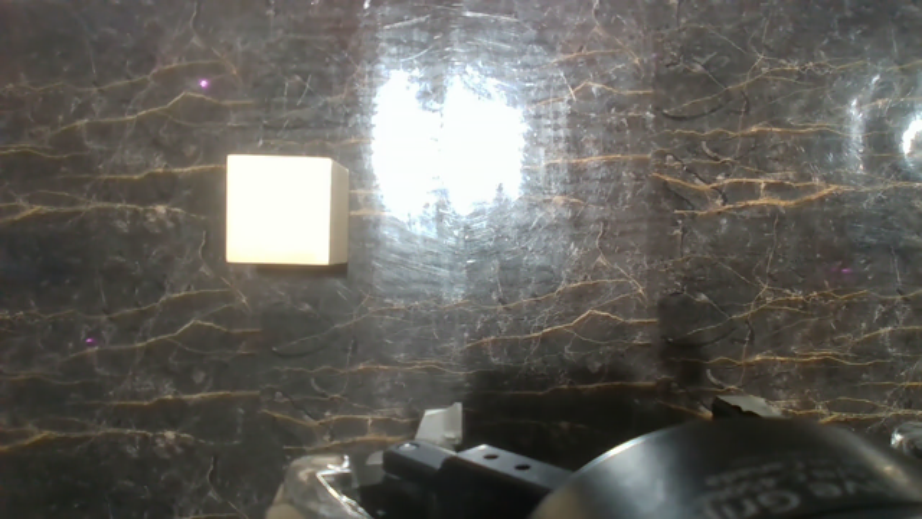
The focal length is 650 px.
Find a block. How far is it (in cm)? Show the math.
Location: (285, 189)
Endpoints: (287, 156), (287, 264)
Size in the image = 264 - 156 = 108 px
True size: about 6.0 cm
Depth = focal length * true size / size in the image = 650 * 6.0 / 108 = 36.1 cm
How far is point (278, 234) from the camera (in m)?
0.365
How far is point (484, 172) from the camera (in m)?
0.424
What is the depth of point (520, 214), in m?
0.424
